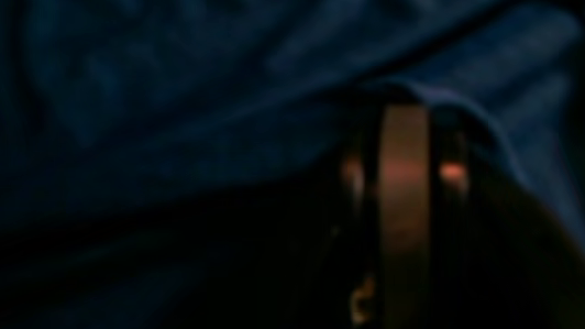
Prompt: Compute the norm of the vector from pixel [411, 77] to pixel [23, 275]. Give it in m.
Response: They're about 0.151 m apart.

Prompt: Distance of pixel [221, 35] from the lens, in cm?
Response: Maybe 23.6 cm.

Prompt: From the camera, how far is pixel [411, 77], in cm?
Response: Roughly 20.4 cm from the viewpoint.

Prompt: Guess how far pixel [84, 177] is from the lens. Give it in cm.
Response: Its depth is about 23.3 cm.

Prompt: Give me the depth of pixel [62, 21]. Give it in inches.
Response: I'd estimate 10.3 in.

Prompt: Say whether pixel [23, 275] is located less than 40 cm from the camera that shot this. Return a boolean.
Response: True

